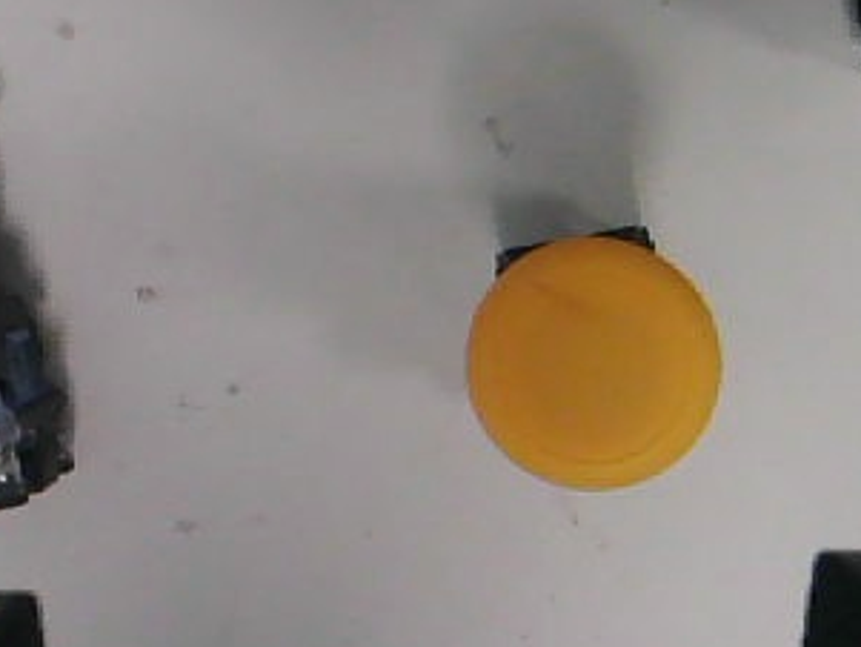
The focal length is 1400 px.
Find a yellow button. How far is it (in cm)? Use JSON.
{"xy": [593, 339], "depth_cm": 20.8}
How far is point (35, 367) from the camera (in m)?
0.283
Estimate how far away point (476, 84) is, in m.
0.286
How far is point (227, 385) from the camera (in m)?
0.289
